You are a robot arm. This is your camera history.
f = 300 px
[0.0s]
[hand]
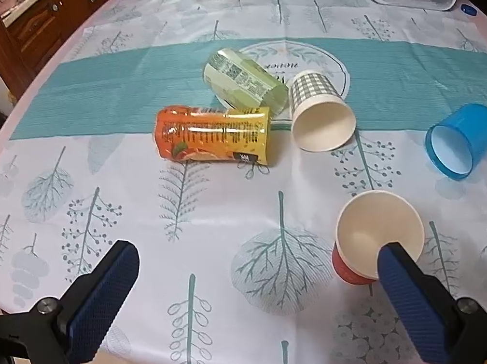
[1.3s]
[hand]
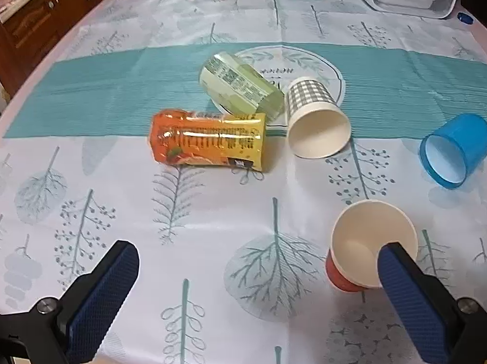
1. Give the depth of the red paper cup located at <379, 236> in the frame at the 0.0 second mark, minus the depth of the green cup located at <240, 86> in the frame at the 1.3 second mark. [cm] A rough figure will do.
-9 cm
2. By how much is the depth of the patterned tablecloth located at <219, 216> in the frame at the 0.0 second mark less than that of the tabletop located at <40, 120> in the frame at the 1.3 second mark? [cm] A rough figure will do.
11 cm
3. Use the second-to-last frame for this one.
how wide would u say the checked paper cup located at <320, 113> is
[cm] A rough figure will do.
7 cm
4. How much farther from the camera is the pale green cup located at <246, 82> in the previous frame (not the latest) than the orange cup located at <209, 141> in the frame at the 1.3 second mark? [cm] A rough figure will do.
5 cm
